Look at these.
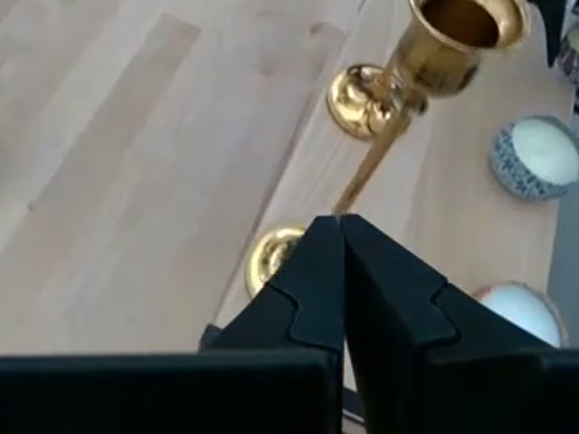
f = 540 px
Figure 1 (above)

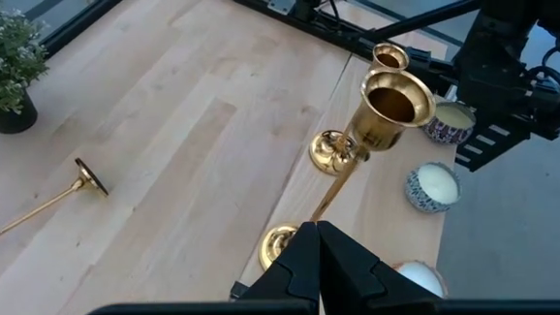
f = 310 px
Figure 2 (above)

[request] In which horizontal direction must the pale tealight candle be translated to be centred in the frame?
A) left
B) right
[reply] A) left
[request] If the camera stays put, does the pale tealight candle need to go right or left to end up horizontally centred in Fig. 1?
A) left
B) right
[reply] A) left
